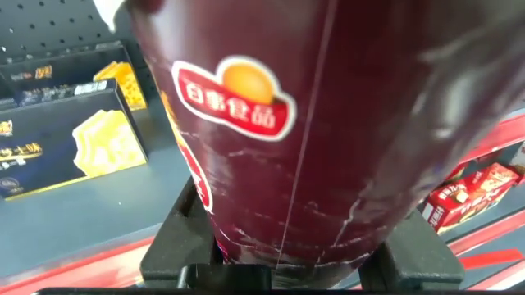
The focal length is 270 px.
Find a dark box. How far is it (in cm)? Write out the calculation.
Pixel: (70, 142)
Edge pixels: (56, 89), (74, 181)
Apparent size = √((74 - 56)² + (181 - 89)²) = 94 px
Real size ≈ 10.7 cm
Distance = focal length · real size / apparent size = 270 · 10.7 / 94 = 30.7 cm
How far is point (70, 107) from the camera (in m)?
0.265
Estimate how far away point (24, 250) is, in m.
0.254
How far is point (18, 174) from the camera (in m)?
0.287
